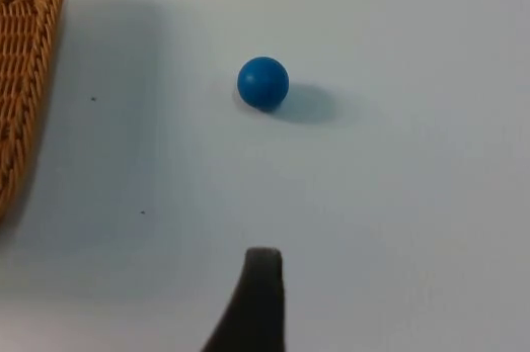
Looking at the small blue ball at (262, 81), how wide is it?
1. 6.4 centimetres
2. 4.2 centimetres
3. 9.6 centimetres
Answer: 2.
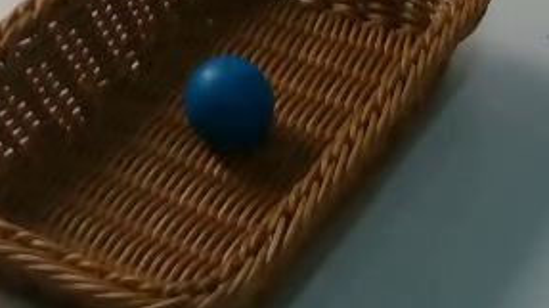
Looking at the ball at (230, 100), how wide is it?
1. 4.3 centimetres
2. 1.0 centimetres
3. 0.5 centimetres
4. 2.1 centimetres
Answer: 1.
